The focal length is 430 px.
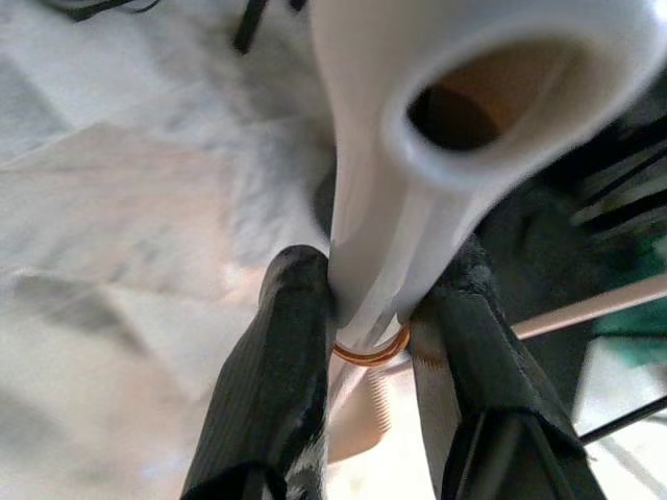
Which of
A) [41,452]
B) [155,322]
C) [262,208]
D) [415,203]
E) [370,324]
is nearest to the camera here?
[415,203]

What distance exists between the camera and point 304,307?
70 mm

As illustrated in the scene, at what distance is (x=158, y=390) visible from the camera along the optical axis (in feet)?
2.284

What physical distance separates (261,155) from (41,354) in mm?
546

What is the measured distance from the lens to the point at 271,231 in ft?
2.921

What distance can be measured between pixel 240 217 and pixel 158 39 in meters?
0.432

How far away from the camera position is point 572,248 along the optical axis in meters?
0.959

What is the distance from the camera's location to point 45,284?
677 millimetres

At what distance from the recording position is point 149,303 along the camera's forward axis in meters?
0.740

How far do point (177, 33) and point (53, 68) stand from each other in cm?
26.0

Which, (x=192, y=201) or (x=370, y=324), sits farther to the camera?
(x=192, y=201)

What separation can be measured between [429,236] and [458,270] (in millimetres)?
21

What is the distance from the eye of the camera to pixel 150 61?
88.9 centimetres

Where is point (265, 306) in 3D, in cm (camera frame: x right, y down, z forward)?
(-1.2, 1.0, 7.2)

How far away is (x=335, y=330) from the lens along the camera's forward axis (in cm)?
9.2

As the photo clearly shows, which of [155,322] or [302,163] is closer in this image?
[155,322]

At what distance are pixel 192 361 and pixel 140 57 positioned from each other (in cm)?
63.2

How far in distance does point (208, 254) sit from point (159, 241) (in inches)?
3.61

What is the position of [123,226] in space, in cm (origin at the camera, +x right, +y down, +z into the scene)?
(-39.1, -4.2, 77.8)

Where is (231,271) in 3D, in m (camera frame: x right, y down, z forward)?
(-0.204, 0.043, 0.828)

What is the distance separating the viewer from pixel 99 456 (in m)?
0.631

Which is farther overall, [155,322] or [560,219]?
[560,219]

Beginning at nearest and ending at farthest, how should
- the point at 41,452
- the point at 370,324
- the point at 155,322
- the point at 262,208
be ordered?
1. the point at 370,324
2. the point at 41,452
3. the point at 155,322
4. the point at 262,208
